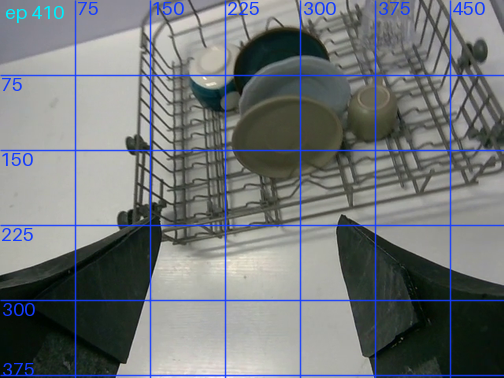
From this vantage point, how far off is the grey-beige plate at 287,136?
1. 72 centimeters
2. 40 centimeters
2
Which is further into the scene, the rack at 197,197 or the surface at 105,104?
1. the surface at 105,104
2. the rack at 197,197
1
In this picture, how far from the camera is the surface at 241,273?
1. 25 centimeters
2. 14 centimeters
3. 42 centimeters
3
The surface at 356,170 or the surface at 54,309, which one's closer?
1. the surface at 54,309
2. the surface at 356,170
1
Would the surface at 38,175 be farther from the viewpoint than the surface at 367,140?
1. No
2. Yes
2
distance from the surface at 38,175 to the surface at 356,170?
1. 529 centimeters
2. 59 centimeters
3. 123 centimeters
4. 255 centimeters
2
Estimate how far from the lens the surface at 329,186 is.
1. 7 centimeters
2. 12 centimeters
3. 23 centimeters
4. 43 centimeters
4
